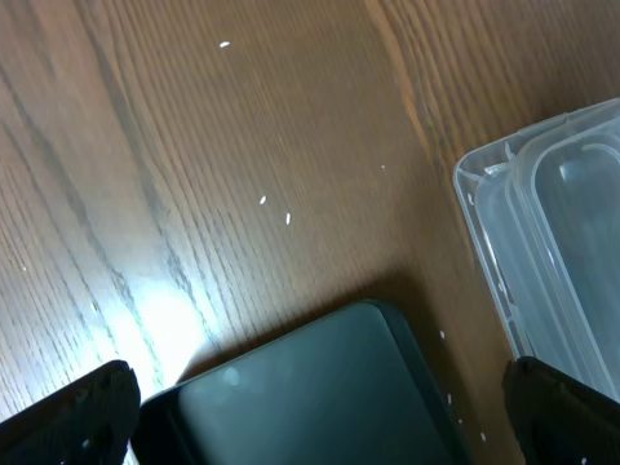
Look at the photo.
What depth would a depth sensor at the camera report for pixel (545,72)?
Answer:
Maybe 291 mm.
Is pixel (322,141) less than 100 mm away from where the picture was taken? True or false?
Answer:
false
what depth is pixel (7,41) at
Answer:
Depth: 296 mm.
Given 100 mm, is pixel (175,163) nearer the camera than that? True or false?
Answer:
false
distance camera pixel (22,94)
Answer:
The depth is 297 mm.
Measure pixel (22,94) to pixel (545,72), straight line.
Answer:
I get 370 mm.
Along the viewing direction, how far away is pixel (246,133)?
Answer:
Somewhere near 295 mm.
